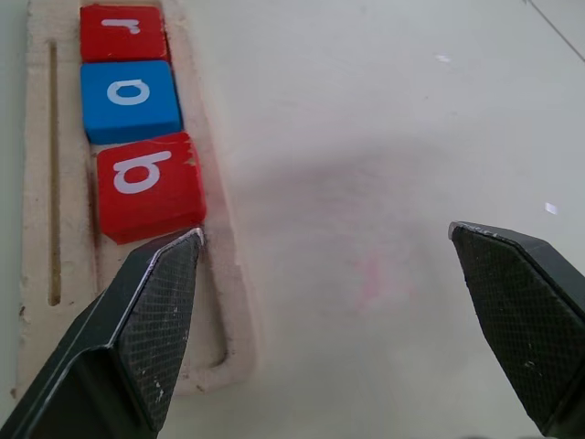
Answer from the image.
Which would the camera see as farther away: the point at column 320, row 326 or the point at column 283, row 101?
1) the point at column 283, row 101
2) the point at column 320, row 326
1) the point at column 283, row 101
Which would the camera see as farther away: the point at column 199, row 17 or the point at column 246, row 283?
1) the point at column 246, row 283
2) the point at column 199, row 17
2) the point at column 199, row 17
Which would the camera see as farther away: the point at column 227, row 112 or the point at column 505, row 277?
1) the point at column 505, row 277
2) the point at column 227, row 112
2) the point at column 227, row 112
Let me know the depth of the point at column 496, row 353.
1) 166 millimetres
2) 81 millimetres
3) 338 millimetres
2) 81 millimetres
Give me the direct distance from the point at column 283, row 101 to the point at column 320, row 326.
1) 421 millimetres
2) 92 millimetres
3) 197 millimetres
2) 92 millimetres
